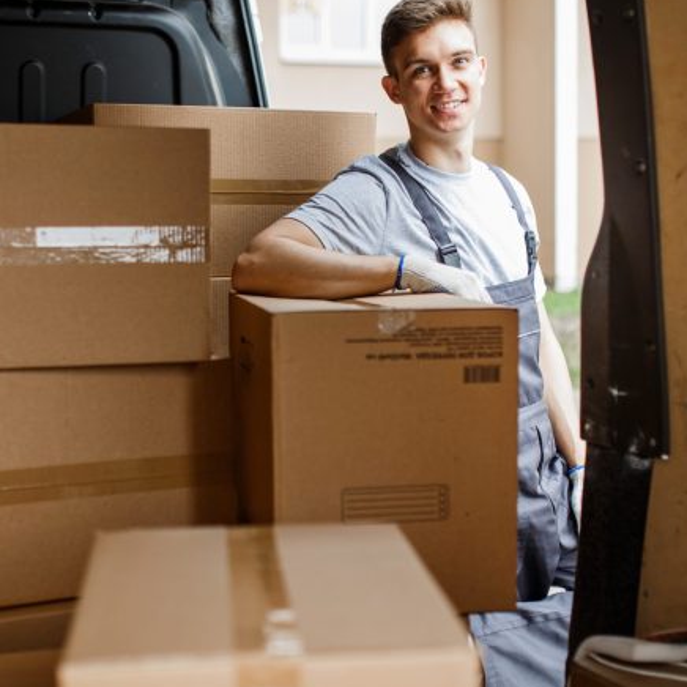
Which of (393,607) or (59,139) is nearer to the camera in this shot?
(393,607)

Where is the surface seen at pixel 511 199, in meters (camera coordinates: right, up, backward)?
(0.35, 0.30, -2.64)

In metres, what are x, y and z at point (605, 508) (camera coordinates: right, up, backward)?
(0.34, -0.22, -1.65)

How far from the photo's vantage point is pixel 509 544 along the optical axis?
5.51 feet

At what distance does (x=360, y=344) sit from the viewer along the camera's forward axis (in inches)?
62.7

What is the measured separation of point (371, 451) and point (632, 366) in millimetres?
348

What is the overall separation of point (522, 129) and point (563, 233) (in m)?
1.27

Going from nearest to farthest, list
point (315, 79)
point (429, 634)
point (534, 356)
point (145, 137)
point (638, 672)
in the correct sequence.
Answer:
point (429, 634), point (638, 672), point (145, 137), point (534, 356), point (315, 79)

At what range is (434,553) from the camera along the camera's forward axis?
1632 mm

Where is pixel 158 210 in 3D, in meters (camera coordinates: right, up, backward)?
(-0.27, 0.19, -1.79)

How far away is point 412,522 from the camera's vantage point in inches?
63.9

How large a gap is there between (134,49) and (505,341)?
1.35 meters

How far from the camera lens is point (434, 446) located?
1.62m

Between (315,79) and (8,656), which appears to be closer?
(8,656)

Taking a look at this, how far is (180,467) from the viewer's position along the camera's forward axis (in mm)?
1862

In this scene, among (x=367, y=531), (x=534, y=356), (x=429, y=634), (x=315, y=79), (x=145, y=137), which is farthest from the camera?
(x=315, y=79)

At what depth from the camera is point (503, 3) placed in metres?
13.0

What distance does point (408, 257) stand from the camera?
84.2 inches

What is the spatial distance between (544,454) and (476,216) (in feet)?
1.66

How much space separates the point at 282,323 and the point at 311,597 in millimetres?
560

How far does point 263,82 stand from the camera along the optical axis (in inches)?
111

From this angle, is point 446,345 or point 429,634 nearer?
point 429,634

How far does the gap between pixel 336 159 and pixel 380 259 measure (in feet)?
1.60
